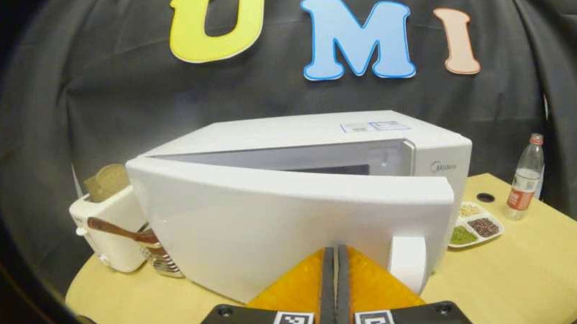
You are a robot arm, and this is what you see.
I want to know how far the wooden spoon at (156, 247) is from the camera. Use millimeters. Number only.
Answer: 338
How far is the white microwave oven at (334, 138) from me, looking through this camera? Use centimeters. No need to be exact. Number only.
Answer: 26
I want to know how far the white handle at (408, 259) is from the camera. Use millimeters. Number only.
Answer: 116
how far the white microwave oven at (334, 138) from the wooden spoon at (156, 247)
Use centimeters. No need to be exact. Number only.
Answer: 38
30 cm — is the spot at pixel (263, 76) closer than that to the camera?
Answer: no
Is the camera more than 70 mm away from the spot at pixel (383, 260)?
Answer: yes
